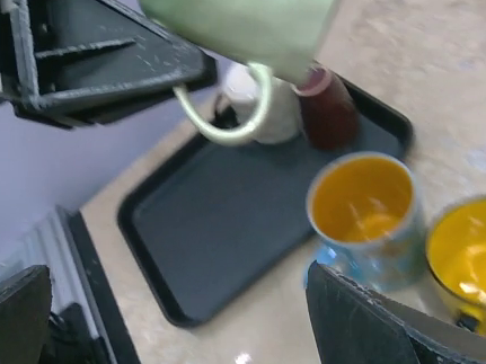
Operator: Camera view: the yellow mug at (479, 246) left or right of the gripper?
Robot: The yellow mug at (479, 246)? right.
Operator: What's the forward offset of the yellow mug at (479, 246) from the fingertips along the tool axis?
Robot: 14.3 centimetres in the pointing direction.
